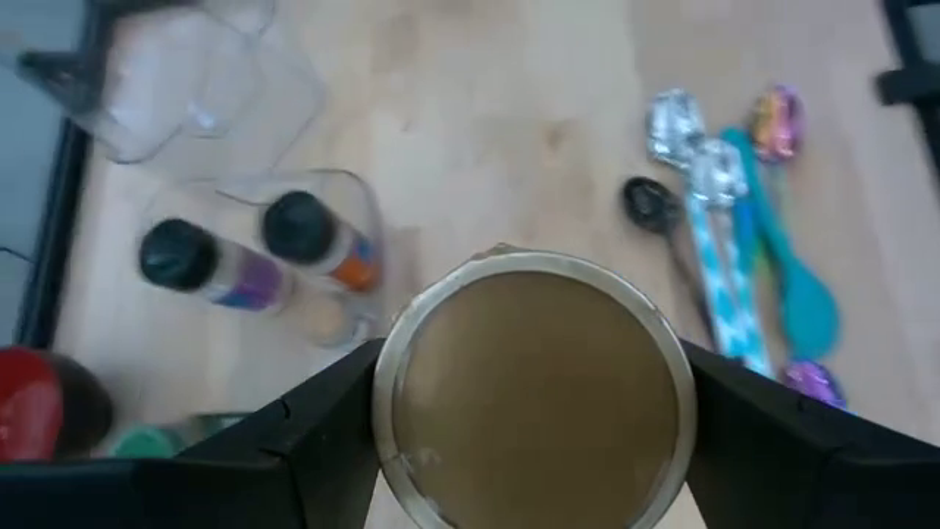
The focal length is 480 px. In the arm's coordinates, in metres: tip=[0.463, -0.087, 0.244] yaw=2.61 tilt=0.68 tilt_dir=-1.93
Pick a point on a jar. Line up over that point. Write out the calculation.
Jar: pixel (532, 390)
Where the gripper would land: (517, 351)
Error right in the image ~ 0.004 m
Error up in the image ~ -0.010 m
Image right, in the arm's axes = (cos(yaw), sin(yaw)) = (cos(2.61), sin(2.61)) = (-0.862, 0.507)
Image up, in the arm's axes = (-sin(yaw), cos(yaw)) = (-0.507, -0.862)
Move = error right * image right + error up * image up = 0.004 * (-0.862, 0.507) + (-0.010) * (-0.507, -0.862) = (0.002, 0.011) m
Goal = tip + move = (0.463, -0.087) + (0.002, 0.011) = (0.465, -0.076) m
Distance to move = sqrt(0.002**2 + 0.011**2) = 0.011 m
Lined up already (within 0.02 m)? 0.011 < 0.02, so yes
